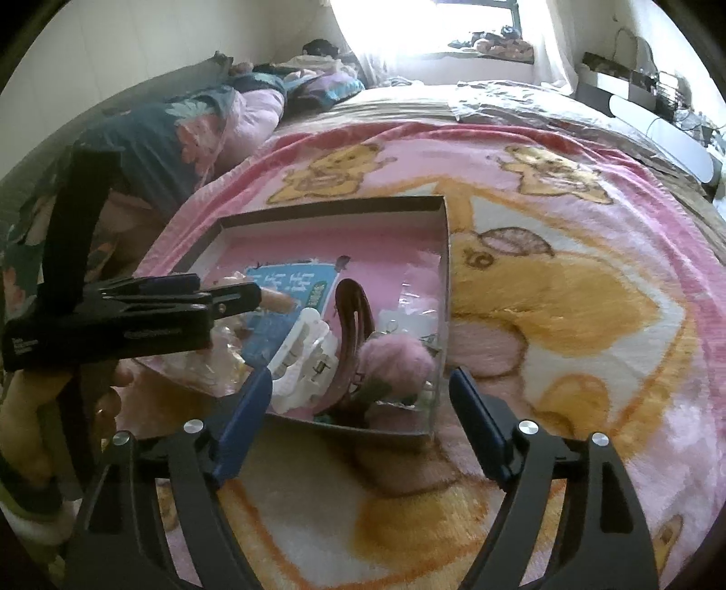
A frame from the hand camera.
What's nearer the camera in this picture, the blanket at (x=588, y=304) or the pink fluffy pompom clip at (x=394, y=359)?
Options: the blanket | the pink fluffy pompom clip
the pink fluffy pompom clip
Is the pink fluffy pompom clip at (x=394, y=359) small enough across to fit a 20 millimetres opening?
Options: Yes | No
No
